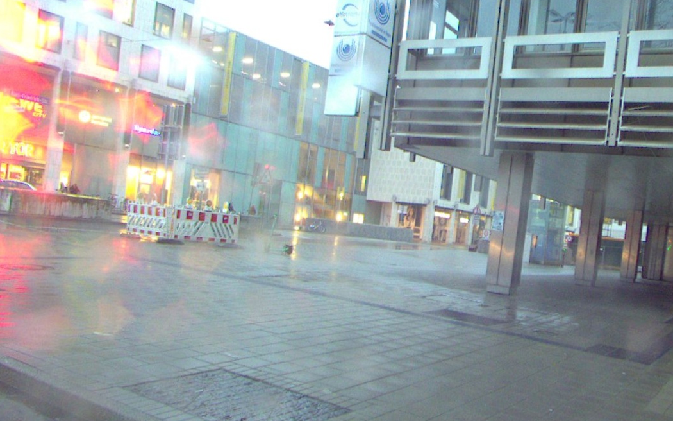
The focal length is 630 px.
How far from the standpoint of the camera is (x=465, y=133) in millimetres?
14093

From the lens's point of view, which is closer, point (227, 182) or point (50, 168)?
point (227, 182)

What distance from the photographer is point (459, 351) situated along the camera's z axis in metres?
7.28

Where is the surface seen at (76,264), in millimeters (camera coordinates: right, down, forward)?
(-4718, 974, 12487)

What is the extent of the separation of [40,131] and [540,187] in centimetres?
4150

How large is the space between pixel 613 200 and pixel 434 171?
5198cm

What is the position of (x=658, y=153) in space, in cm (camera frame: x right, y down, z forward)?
(624, -108, 1157)

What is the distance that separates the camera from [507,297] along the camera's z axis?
13425 mm

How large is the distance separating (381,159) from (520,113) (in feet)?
222

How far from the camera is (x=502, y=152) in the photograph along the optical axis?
45.9ft

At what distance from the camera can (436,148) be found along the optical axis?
1490cm

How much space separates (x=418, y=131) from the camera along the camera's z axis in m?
14.8

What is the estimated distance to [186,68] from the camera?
55.8 m

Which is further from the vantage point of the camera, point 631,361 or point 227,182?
point 227,182

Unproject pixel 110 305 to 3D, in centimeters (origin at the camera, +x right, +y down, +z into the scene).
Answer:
(-278, 116, 839)

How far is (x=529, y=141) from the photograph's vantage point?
39.5 feet

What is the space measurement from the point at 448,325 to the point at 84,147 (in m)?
49.5

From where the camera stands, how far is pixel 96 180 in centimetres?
5415

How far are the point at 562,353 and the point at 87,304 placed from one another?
602cm

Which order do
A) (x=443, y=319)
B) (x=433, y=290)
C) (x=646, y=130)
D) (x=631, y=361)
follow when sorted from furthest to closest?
(x=433, y=290), (x=646, y=130), (x=443, y=319), (x=631, y=361)

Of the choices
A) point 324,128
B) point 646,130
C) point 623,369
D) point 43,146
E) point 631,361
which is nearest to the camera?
point 623,369

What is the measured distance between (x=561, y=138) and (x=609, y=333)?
3.90m

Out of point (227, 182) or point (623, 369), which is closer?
point (623, 369)
